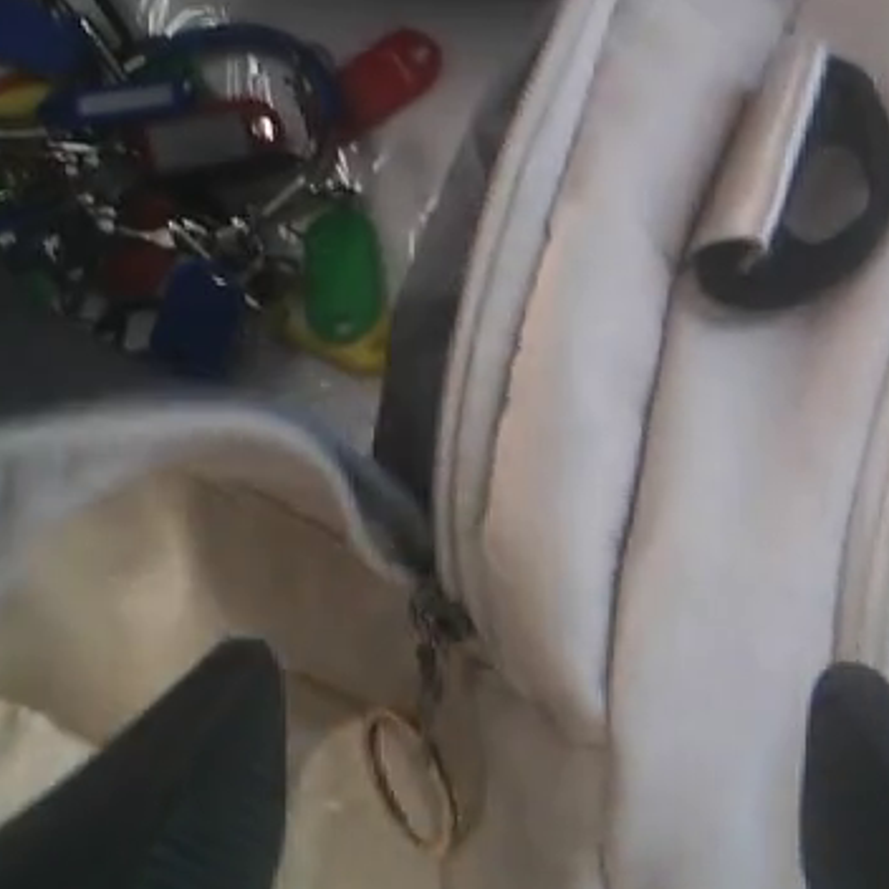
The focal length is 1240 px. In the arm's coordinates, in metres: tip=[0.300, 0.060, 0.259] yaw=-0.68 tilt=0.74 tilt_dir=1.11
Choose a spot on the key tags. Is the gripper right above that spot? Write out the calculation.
Key tags: at (165, 167)
Where the gripper would land: (704, 843)
Offset right in the picture ≈ -0.188 m
Offset up in the picture ≈ 0.234 m
Picture right, in the arm's axes = (cos(yaw), sin(yaw)) = (cos(-0.68), sin(-0.68)) = (0.778, -0.629)
Picture up, in the arm's axes = (-sin(yaw), cos(yaw)) = (0.629, 0.778)
Move = offset right * picture right + offset up * picture up = -0.188 * (0.778, -0.629) + 0.234 * (0.629, 0.778) = (0.001, 0.300) m
Goal = tip + move = (0.300, 0.060) + (0.001, 0.300) = (0.301, 0.360) m
Distance to move = sqrt(0.001^2 + 0.300^2) = 0.300 m
Lined up (within 0.02 m)? 0.300 >= 0.02, so no
